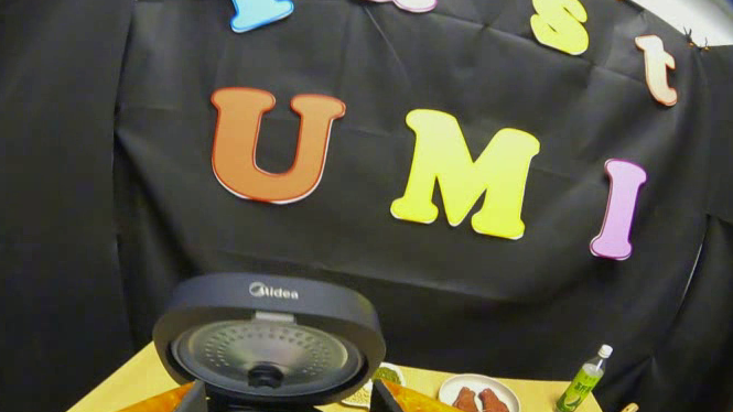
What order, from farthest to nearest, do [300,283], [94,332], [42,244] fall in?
[94,332]
[42,244]
[300,283]

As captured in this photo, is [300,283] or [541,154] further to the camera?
[541,154]

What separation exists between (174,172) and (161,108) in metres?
0.20

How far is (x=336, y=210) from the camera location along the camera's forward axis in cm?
81.4

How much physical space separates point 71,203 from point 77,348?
455mm

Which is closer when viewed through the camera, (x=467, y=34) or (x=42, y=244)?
(x=42, y=244)

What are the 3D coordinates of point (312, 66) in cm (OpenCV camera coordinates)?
(-11.6, -38.5, 78.4)

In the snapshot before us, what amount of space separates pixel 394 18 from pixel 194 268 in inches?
34.85

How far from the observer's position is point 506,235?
826mm

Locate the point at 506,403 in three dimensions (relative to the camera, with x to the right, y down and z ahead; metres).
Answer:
(0.332, 0.471, 0.615)

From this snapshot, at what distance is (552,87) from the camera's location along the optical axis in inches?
30.72

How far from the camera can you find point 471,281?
0.83 meters

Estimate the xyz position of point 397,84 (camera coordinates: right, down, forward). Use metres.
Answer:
(0.082, -0.328, 0.792)

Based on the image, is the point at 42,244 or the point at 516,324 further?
the point at 516,324

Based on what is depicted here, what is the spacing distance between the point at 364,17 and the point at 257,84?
13.08 inches

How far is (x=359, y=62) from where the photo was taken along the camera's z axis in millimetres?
785

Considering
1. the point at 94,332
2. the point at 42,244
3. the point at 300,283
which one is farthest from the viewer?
the point at 94,332

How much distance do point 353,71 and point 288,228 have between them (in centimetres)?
45.8

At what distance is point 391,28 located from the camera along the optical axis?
770 millimetres

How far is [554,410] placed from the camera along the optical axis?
599 millimetres

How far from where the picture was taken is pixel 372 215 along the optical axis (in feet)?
2.68

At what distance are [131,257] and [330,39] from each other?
83.8cm

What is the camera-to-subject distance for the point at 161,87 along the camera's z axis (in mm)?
740
